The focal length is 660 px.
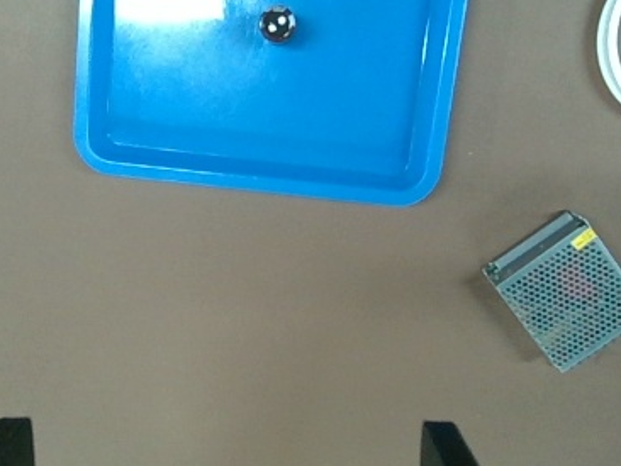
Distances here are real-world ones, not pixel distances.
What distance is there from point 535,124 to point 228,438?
436 mm

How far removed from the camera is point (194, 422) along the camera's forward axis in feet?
2.24

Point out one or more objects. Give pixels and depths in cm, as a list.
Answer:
- blue tray (104,136): 60.2 cm

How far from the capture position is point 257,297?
0.65 metres

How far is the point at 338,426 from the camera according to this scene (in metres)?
0.69

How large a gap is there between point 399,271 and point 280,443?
220 millimetres

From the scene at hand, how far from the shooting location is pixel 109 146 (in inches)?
23.70

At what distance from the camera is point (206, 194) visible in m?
0.63

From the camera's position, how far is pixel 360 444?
2.278 ft

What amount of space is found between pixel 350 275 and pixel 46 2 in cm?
38.3

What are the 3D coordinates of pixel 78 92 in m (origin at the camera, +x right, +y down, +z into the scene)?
(-0.211, -0.128, 0.580)

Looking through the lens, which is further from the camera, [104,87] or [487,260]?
[487,260]

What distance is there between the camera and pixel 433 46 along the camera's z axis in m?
0.59

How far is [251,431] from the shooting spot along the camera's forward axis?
0.69 m

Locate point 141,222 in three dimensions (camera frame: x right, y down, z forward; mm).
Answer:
(-165, -10, 631)

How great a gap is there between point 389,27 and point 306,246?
0.714 feet

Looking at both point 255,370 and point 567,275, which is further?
point 255,370
